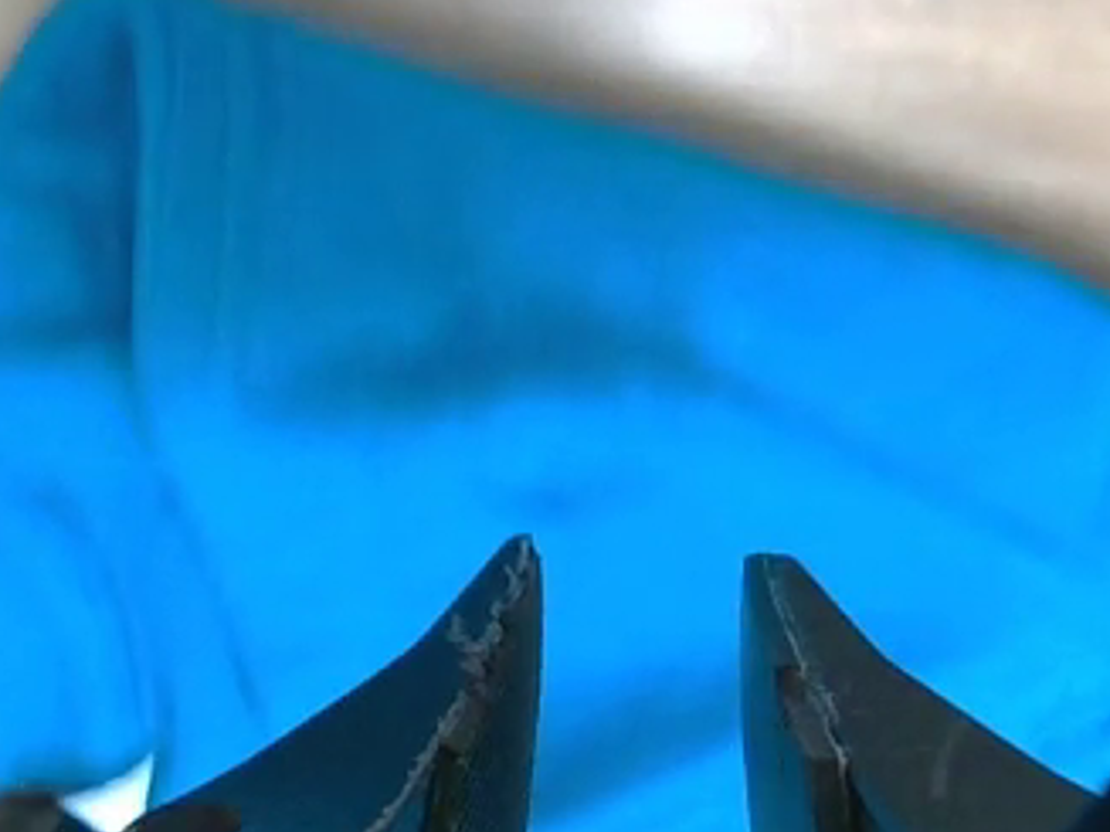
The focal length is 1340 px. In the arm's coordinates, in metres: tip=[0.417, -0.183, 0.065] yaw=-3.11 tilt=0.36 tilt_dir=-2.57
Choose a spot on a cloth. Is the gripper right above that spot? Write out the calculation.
Cloth: at (273, 314)
Where the gripper would land: (544, 321)
Offset right in the image: about -0.035 m
Offset up in the image: about 0.008 m
Image right, in the arm's axes = (cos(yaw), sin(yaw)) = (cos(-3.11), sin(-3.11)) = (-1.000, -0.032)
Image up, in the arm's axes = (-sin(yaw), cos(yaw)) = (0.032, -1.000)
Move = offset right * image right + offset up * image up = -0.035 * (-1.000, -0.032) + 0.008 * (0.032, -1.000) = (0.035, -0.007) m
Goal = tip + move = (0.417, -0.183) + (0.035, -0.007) = (0.452, -0.190) m
Length of the move = sqrt(0.035^2 + (-0.007)^2) = 0.036 m
Lined up (within 0.02 m)? 0.036 >= 0.02, so no
